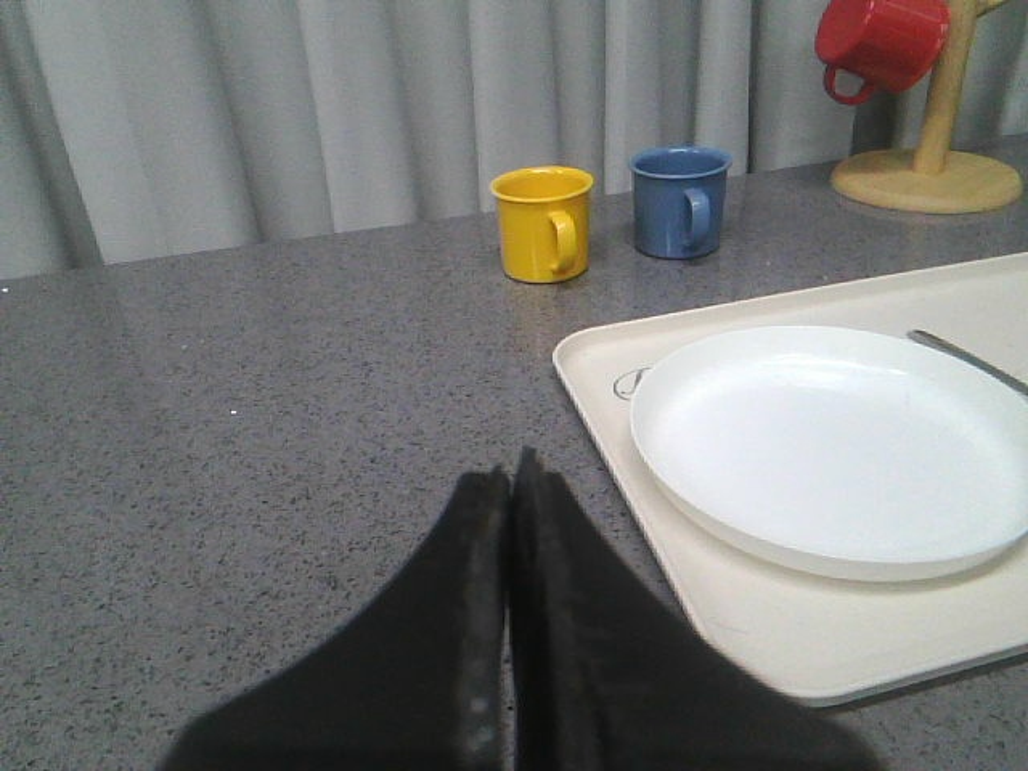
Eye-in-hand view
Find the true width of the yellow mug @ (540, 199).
6.8 cm

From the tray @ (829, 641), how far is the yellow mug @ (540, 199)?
35.5 cm

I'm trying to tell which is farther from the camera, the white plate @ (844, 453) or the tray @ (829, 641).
The white plate

